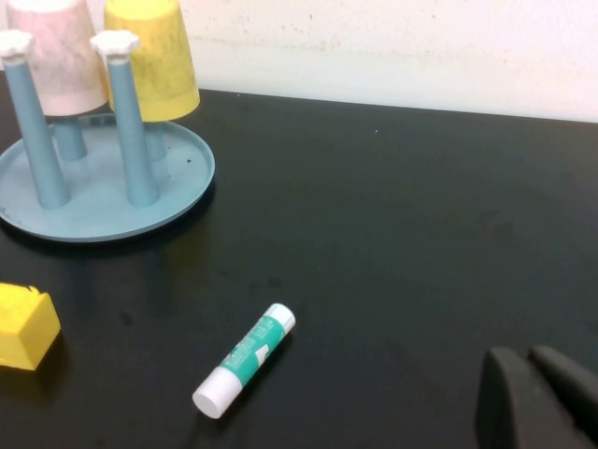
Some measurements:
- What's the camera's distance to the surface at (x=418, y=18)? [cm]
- About 57.7 cm
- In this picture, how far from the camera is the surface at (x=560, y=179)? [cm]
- About 53.6 cm
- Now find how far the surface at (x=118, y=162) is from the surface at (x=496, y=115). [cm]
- About 40.2 cm
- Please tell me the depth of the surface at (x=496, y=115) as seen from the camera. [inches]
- About 24.5 in
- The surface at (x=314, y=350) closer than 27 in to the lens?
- Yes
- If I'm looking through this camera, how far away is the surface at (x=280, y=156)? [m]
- About 0.546 m
